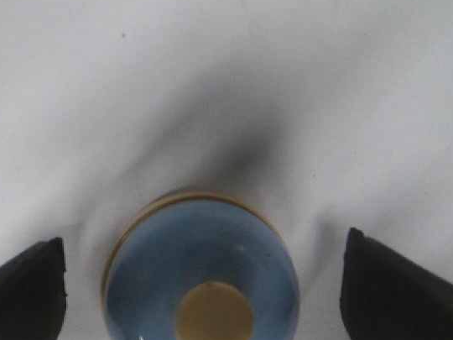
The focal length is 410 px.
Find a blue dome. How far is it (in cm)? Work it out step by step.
Pixel: (190, 243)
Edge pixels: (105, 294), (298, 294)
Apparent size = 298 - 105 = 193 px
True size ≈ 5.5 cm
Depth = focal length * true size / apparent size = 410 * 5.5 / 193 = 11.7 cm
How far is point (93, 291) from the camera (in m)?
0.14
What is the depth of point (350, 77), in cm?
14.9
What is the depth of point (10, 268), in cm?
8.6
